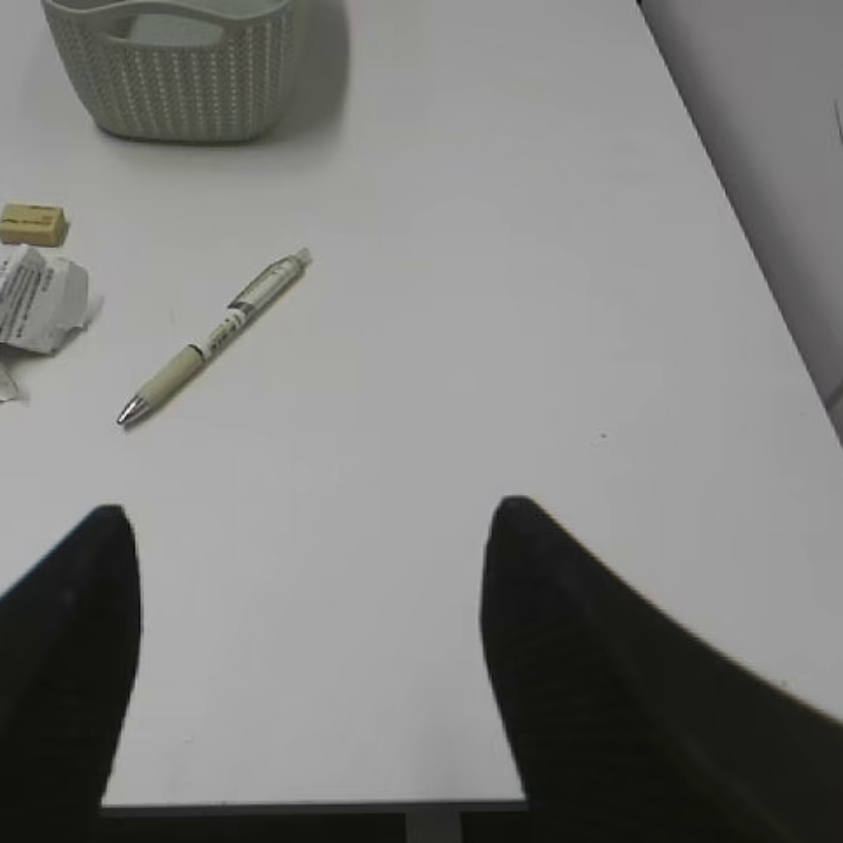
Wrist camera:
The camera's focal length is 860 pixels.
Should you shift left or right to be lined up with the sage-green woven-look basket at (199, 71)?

Confirmed: left.

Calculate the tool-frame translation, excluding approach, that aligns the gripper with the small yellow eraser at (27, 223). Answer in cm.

Go 15.1 cm to the left and 4.0 cm down.

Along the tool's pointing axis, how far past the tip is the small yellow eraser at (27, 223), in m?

0.374 m from the fingertips.

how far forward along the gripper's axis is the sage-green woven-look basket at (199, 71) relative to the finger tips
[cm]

I'd say 41.6 cm.

